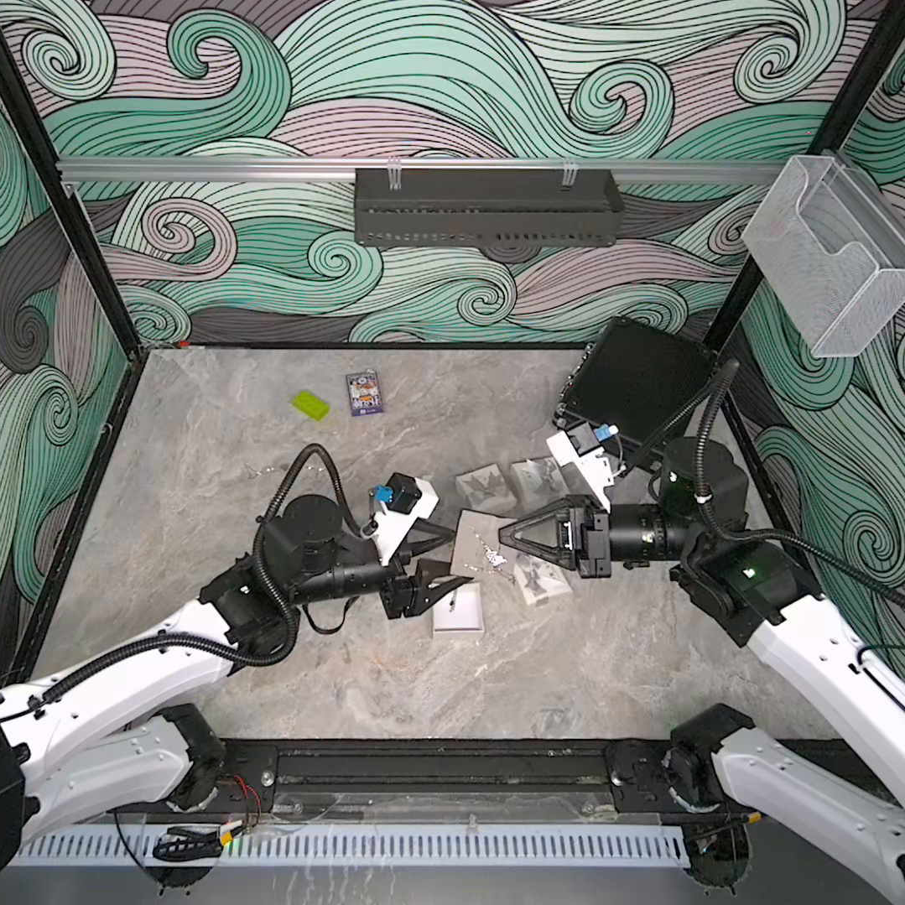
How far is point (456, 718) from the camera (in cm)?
79.9
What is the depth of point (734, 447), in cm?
108.6
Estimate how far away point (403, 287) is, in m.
1.18
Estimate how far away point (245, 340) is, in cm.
127.3
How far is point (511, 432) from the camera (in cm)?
110.5
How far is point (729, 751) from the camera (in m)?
0.62
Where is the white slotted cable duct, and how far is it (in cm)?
(627, 845), 71.3 cm
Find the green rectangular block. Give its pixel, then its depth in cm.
(306, 401), 112.5 cm
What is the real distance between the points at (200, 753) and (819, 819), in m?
0.58
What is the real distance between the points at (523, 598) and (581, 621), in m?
0.09
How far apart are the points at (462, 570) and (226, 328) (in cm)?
80.6
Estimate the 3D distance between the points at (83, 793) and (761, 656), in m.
0.58
